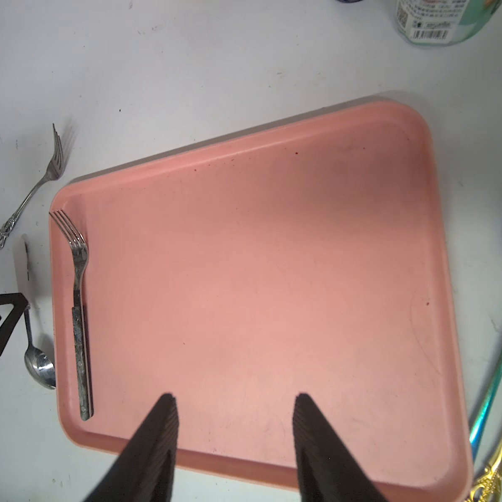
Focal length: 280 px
[request] Left or right of the gripper: the ornate silver fork at pixel (55, 168)?
[reply] left
[request] According to the camera on the gripper, do we move up or down to point at the ornate silver fork at pixel (55, 168)?
[reply] up
[request] At what distance from the camera does the ornate silver fork at pixel (55, 168) appear? A rough figure will do.
[reply] 35 cm
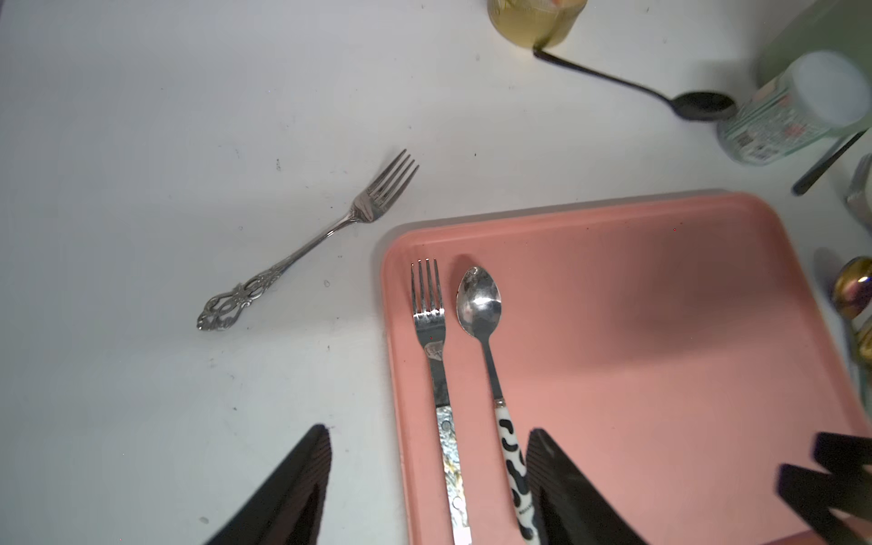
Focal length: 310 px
[request] Left or right of the gripper: the tray at pixel (664, 354)?
[reply] right
[request] At what distance from the camera does the ornate silver fork at pixel (428, 314) appear? A rough figure will do.
[reply] 24 cm
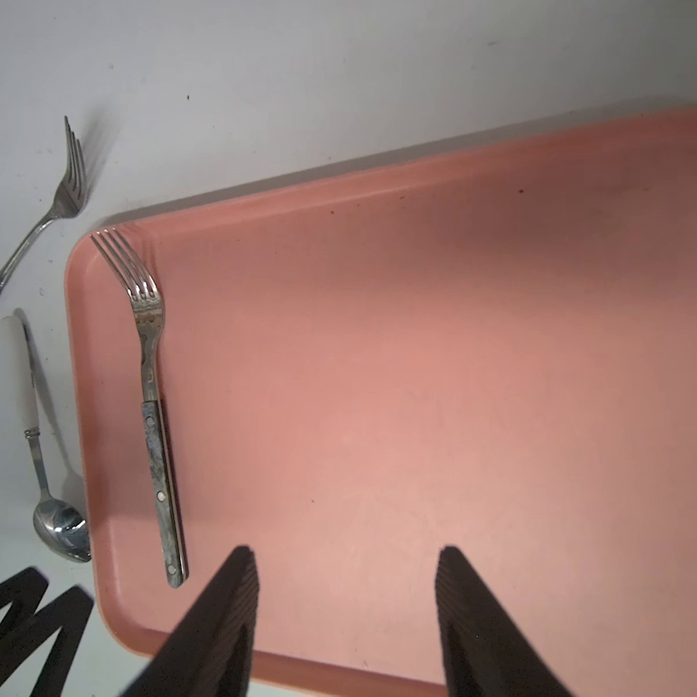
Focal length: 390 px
[request] Left or right of the gripper: the spoon at pixel (58, 521)?
[reply] left
[request] At what distance from the camera does the fork at pixel (69, 199) appear? A rough figure will do.
[reply] 28 cm
